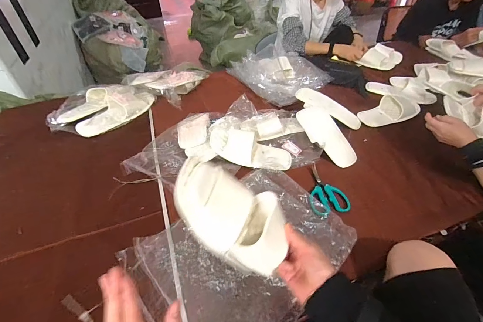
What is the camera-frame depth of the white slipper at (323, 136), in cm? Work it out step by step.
Edges: (307, 107), (347, 167)
True span parallel to the image plane ≈ 22.3 cm
Apparent span = √((347 − 307)² + (167 − 107)²) = 72 px
Focal length ≈ 250 px
Depth = focal length × true span ÷ apparent span = 250 × 22.3 ÷ 72 = 77.4 cm
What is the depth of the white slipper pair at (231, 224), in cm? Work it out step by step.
Edges: (173, 191), (288, 247)
True span parallel to the image plane ≈ 19.0 cm
Apparent span = √((288 − 173)² + (247 − 191)²) = 128 px
Depth = focal length × true span ÷ apparent span = 250 × 19.0 ÷ 128 = 37.1 cm
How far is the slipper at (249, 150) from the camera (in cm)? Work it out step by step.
Edges: (209, 142), (291, 156)
True span parallel to the image plane ≈ 23.7 cm
Apparent span = √((291 − 209)² + (156 − 142)²) = 83 px
Depth = focal length × true span ÷ apparent span = 250 × 23.7 ÷ 83 = 71.4 cm
